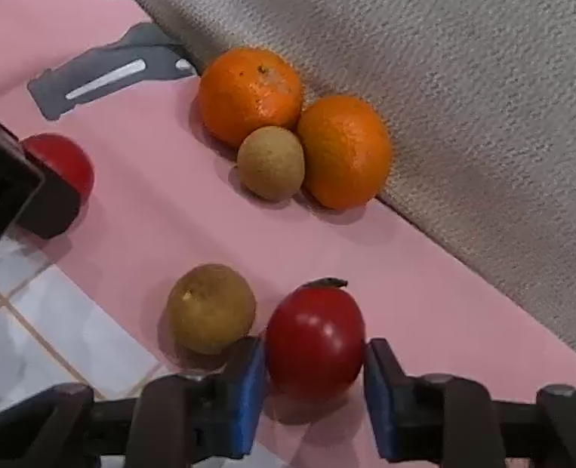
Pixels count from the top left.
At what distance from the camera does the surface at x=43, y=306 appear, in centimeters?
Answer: Its depth is about 16 cm.
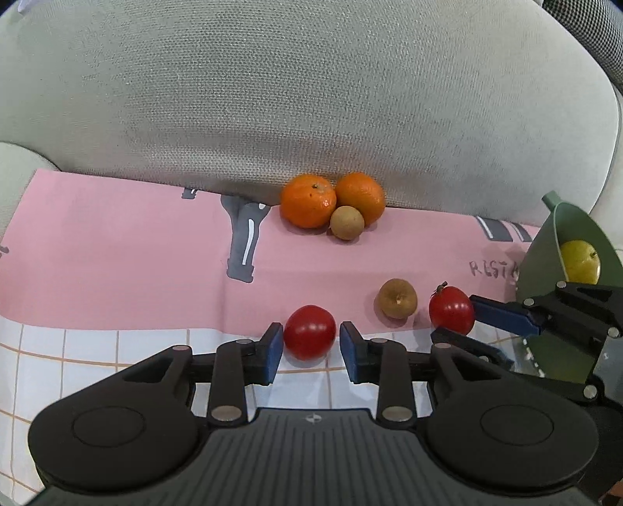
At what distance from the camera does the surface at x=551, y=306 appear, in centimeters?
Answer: Its depth is about 12 cm.
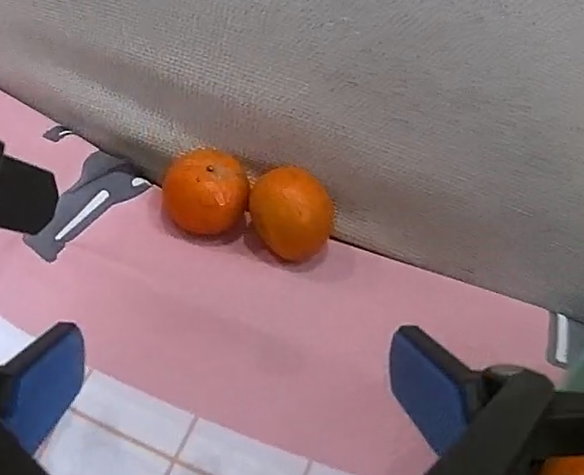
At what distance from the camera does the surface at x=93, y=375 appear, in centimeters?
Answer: Its depth is about 24 cm.
